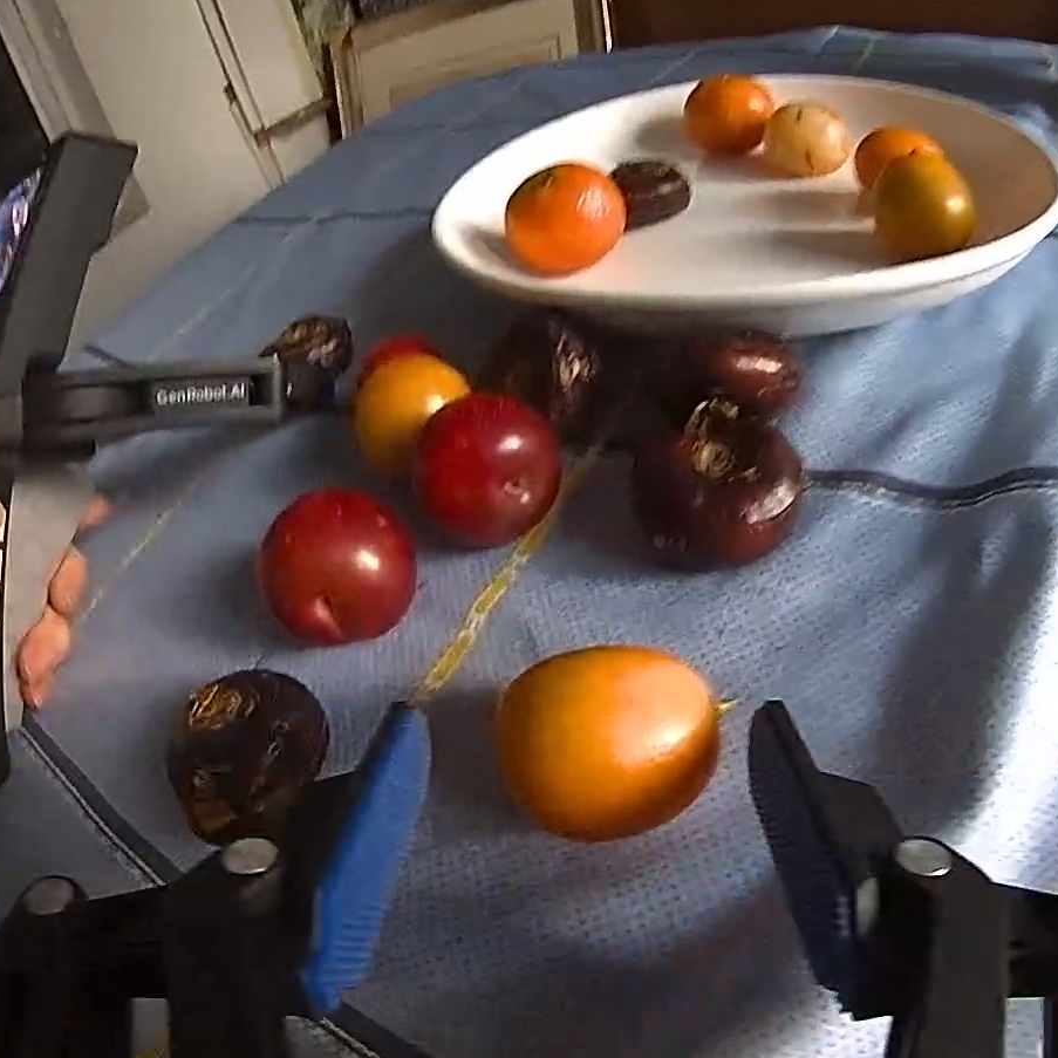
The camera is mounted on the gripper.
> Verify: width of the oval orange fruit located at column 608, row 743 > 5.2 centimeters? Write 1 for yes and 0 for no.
0
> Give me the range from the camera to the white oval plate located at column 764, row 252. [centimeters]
24.8 centimeters
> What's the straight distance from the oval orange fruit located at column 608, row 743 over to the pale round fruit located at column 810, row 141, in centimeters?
27.7 centimeters
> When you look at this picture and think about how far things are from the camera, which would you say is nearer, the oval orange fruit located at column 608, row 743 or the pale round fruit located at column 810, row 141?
The oval orange fruit
